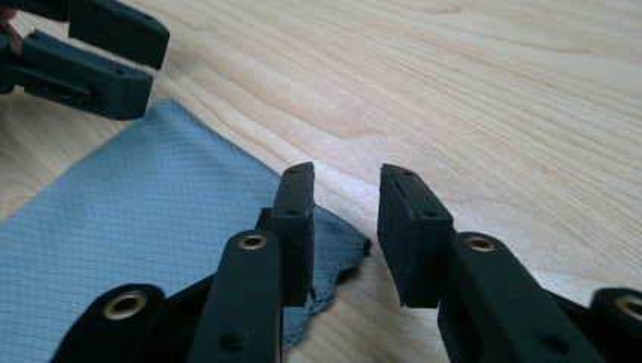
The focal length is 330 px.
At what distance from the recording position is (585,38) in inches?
6.20

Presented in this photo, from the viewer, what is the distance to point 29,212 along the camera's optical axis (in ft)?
0.461

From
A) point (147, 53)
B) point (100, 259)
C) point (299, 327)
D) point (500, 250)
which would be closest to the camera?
point (500, 250)

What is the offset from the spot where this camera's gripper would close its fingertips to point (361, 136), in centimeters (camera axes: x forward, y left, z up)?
(3.1, -0.9, 2.6)

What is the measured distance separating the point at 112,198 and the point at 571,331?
0.158 m

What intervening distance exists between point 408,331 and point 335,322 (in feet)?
0.075

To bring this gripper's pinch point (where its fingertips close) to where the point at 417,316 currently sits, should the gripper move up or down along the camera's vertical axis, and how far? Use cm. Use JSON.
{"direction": "down", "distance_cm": 3.7}

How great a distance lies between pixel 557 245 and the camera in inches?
4.32

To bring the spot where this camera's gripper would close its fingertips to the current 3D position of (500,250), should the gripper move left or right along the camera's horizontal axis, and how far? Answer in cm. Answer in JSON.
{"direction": "right", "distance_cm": 2.7}

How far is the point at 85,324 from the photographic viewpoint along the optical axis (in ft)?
0.170

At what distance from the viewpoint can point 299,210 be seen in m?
0.073

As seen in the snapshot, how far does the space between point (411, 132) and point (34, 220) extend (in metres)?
0.165

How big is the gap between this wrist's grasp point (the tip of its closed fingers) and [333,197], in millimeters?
18

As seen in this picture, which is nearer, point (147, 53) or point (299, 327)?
point (299, 327)

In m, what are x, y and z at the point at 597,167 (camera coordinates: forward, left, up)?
(0.123, -0.104, 0.005)

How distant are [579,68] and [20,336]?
0.250 metres

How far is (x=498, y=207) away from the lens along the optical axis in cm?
11.9

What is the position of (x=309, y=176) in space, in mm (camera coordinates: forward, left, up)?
(91, 3, 1)

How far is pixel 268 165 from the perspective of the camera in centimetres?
14.2

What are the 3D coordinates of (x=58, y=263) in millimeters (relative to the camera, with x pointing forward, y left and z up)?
(129, 104, -33)

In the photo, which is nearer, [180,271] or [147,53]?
[180,271]

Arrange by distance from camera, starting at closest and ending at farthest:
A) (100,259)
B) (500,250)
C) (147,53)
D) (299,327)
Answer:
1. (500,250)
2. (299,327)
3. (100,259)
4. (147,53)

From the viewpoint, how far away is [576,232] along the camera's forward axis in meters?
0.111

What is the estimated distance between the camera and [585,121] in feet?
0.438

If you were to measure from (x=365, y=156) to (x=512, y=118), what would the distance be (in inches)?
2.54

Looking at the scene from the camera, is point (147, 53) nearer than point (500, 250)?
No

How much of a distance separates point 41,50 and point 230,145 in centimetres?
7.2
